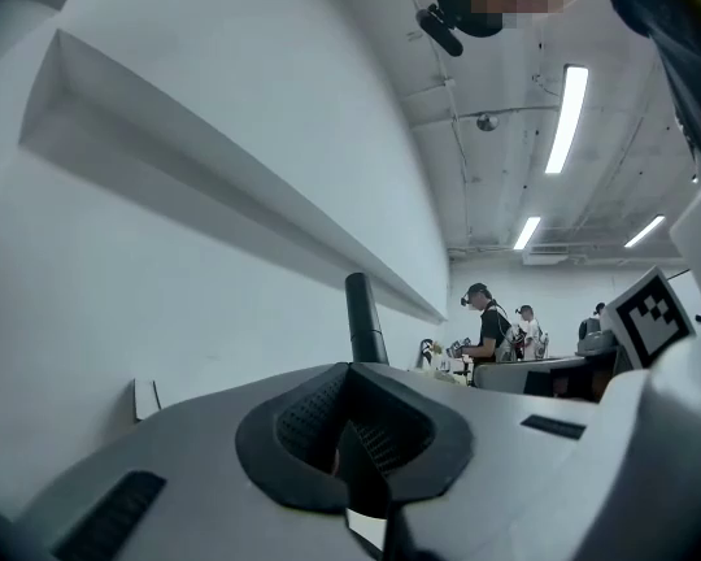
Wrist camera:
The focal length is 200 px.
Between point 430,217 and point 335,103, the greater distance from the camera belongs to point 430,217.
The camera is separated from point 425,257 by 170.3 cm.
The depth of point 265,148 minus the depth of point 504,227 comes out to -270.3 cm.
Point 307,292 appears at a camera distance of 68.4 cm.
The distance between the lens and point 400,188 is 112.8 cm.
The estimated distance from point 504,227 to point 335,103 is 387.1 cm.
